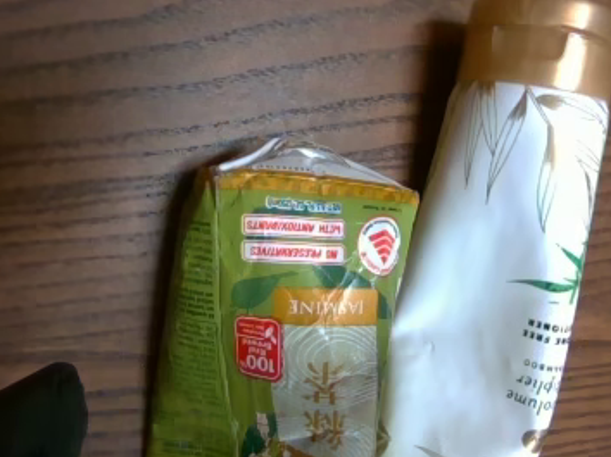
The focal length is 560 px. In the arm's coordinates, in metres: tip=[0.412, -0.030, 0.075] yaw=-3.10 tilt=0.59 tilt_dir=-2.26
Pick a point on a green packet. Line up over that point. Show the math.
Green packet: pixel (301, 221)
Where the gripper would land: (298, 338)
Offset right in the image ≈ 0.001 m
Offset up in the image ≈ 0.027 m
Image right, in the arm's axes = (cos(yaw), sin(yaw)) = (cos(-3.10), sin(-3.10)) = (-0.999, -0.042)
Image up, in the arm's axes = (-sin(yaw), cos(yaw)) = (0.042, -0.999)
Move = offset right * image right + offset up * image up = 0.001 * (-0.999, -0.042) + 0.027 * (0.042, -0.999) = (0.000, -0.027) m
Goal = tip + move = (0.412, -0.030) + (0.000, -0.027) = (0.412, -0.057) m
Distance to move = sqrt(0.000^2 + (-0.027)^2) = 0.027 m
Lined up already (within 0.02 m)? 0.027 >= 0.02, so no
